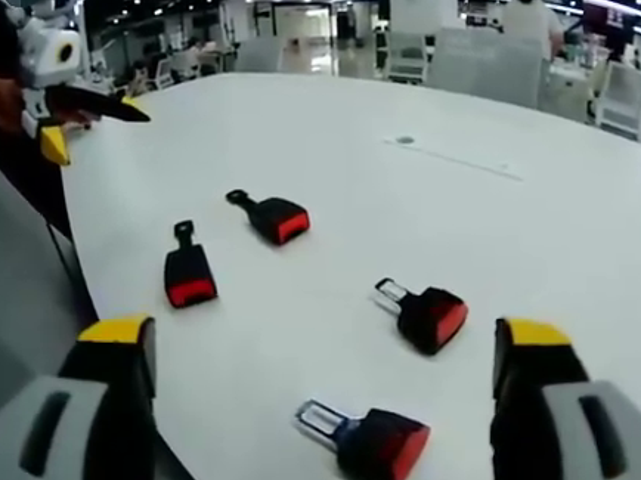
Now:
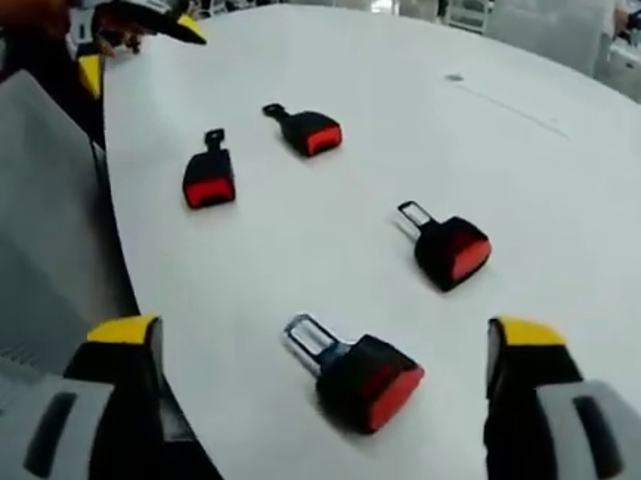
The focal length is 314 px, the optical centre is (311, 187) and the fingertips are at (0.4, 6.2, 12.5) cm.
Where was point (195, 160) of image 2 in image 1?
[171, 258]
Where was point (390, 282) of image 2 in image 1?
[380, 356]
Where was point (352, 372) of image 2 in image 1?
[367, 442]
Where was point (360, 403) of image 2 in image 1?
[381, 465]
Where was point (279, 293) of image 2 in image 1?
[278, 378]
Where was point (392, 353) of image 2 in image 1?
[398, 420]
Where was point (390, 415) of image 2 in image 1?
[409, 470]
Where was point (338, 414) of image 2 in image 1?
[363, 478]
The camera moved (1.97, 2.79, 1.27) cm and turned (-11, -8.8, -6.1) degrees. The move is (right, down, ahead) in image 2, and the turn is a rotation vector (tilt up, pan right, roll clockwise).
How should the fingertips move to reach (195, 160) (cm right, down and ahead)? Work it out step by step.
Same point in image 1: (171, 258)
Lens distortion: too large to triangulate
Estimated depth ≈ 32.0 cm
Right of the camera ≈ -12.4 cm
Down from the camera ≈ -2.9 cm
Offset = (right, down, depth) − fingertips = (-12.4, -2.9, 32.0) − (0.4, 6.2, 12.5) = (-12.8, -9.1, 19.5) cm
Is that point where the fingertips would close? no
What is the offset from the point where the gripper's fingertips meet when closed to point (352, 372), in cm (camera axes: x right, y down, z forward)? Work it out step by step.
Same point in image 1: (367, 442)
Lens distortion: large, but it has little effect on this depth
Without the rotation = (367, 442) rotated by (11, 8.8, 6.1) degrees = (386, 367)
Disparity in x = 386 − 352 = 34 px
Pixels from centre = 386 − 311 = 75 px
Depth = (focal length × move right − pixels from centre × move ahead) ÷ disparity = (314 × 1.97 − 75 × 1.27) ÷ 34 = (618.58 − 95.25) ÷ 34 = 523.33 ÷ 34 = 15.4 cm
Right of the camera ≈ 2.3 cm
Down from the camera ≈ 10.5 cm
Offset = (right, down, depth) − fingertips = (2.3, 10.5, 15.4) − (0.4, 6.2, 12.5) = (1.9, 4.3, 2.9) cm
Is that point where the fingertips would close? no
